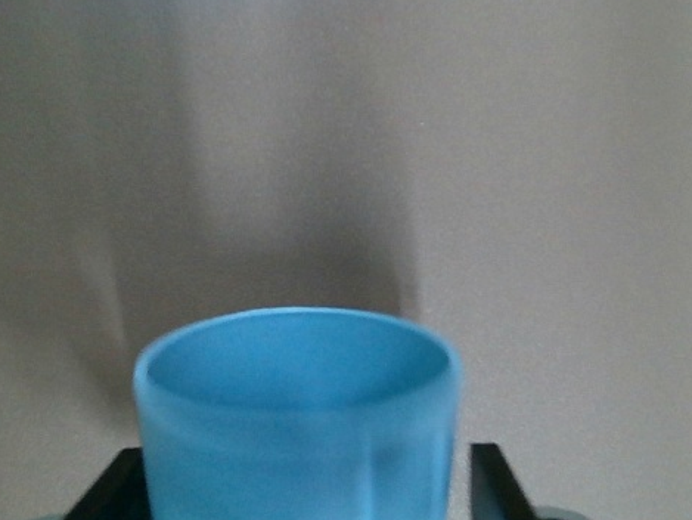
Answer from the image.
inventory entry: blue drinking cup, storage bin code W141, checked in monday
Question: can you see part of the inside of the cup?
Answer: yes, a bit of it

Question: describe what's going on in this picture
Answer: a light blue cup sits at the bottom of the view, with black gripper fingers on either side of it. behind it is a plain grey surface with soft shadows, darker toward the left.

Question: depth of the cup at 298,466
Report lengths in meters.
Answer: 0.11

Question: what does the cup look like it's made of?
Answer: probably plastic

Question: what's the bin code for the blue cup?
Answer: W141

